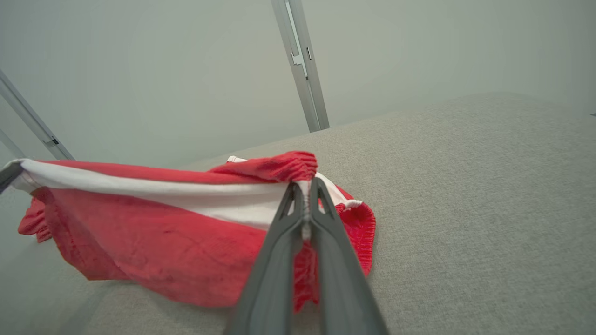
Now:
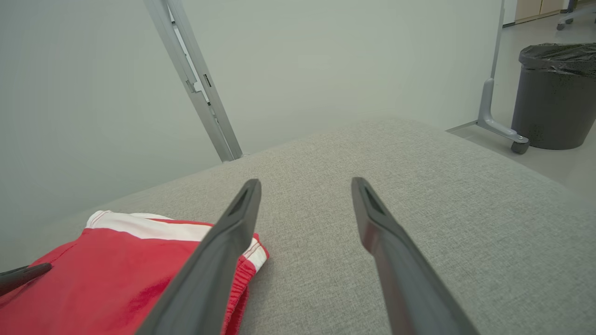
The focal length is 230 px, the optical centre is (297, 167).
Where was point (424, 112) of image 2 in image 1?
[540, 97]
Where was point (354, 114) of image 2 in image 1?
[453, 94]
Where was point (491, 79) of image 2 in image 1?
out of view
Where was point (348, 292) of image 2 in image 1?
[480, 237]
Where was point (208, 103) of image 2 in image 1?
[306, 77]
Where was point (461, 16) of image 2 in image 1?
out of view
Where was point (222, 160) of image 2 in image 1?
[310, 131]
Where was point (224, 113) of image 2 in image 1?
[319, 85]
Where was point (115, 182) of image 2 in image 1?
[220, 141]
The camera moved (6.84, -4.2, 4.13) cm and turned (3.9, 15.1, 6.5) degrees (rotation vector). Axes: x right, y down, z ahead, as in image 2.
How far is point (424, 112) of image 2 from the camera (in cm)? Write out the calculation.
Match in image 1: (540, 97)
Lens distortion: too large to triangulate
Estimated depth ≈ 84.1 cm
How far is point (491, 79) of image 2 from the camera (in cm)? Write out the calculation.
Match in image 1: out of view, so can't triangulate
Estimated depth ≈ 82.0 cm
